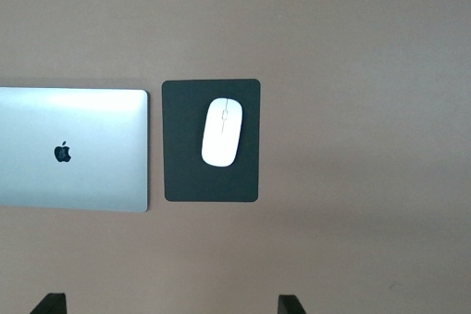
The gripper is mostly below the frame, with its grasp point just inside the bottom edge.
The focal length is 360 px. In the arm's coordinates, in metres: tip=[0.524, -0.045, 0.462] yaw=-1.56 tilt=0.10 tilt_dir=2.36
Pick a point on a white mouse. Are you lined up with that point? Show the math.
White mouse: at (225, 112)
Spot straight below the gripper: (207, 170)
Error right in the picture ≈ 0.030 m
Error up in the picture ≈ 0.098 m
Picture right, in the arm's axes = (cos(yaw), sin(yaw)) = (cos(-1.56), sin(-1.56)) = (0.011, -1.000)
Picture up, in the arm's axes = (-sin(yaw), cos(yaw)) = (1.000, 0.011)
Move = error right × picture right + error up × picture up = 0.030 × (0.011, -1.000) + 0.098 × (1.000, 0.011) = (0.098, -0.029) m
Target = tip + move = (0.524, -0.045) + (0.098, -0.029) = (0.622, -0.074) m
Length of the move = √(0.098² + (-0.029)²) = 0.102 m
Lined up (within 0.02 m)? 0.102 ≥ 0.02, so no
